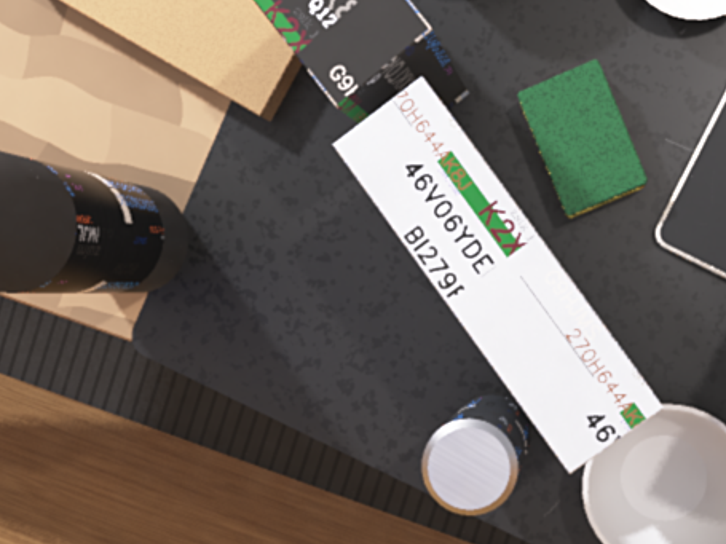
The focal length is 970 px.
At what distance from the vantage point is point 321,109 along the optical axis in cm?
68.1

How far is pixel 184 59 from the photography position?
680 mm

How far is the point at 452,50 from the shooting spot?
0.661 m

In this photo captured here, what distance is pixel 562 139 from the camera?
2.025 ft

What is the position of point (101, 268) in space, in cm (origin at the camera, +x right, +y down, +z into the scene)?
(-15.3, -0.1, 59.7)

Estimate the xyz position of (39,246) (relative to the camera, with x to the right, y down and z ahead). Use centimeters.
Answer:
(-16.5, -1.3, 52.4)

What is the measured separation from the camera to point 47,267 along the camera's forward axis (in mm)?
542

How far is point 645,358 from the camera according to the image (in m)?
0.627

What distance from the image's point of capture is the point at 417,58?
52.6 centimetres

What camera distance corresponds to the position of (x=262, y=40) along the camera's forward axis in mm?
668

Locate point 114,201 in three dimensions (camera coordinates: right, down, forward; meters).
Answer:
(-0.147, -0.042, 0.605)

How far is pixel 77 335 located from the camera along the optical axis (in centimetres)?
168.0
